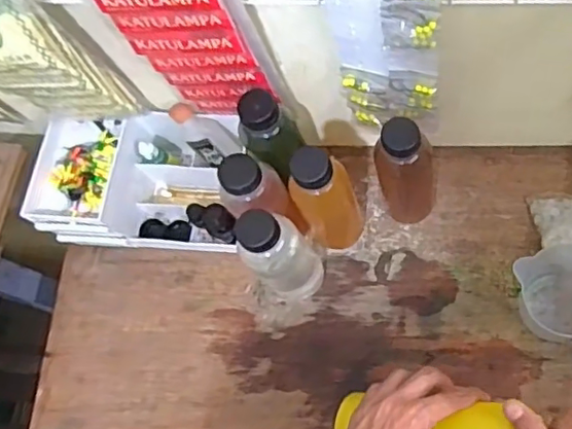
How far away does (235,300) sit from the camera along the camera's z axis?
77.0 cm

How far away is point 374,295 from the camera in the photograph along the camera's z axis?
73.0 centimetres

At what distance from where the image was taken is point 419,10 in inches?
19.02

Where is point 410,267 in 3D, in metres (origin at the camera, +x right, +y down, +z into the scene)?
(0.159, 0.068, 0.731)

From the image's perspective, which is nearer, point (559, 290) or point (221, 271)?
point (559, 290)

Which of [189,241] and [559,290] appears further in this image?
[189,241]

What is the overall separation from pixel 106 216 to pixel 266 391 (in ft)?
0.886

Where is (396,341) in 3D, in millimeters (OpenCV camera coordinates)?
(136, 155, 708)

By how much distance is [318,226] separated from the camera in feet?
2.391

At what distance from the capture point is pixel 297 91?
715mm

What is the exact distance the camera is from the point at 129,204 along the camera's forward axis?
0.792 meters

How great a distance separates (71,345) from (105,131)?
0.262m

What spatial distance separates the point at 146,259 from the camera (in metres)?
0.819

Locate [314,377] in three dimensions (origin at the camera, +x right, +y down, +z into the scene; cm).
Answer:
(3.8, 19.5, 71.8)

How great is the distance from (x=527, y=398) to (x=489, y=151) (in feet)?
1.066

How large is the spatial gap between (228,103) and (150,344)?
1.006ft

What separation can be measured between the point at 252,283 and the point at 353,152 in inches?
8.54

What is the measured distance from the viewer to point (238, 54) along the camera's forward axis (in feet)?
1.948

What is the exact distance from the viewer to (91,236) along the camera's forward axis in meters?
0.780

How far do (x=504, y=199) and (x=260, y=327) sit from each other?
346mm
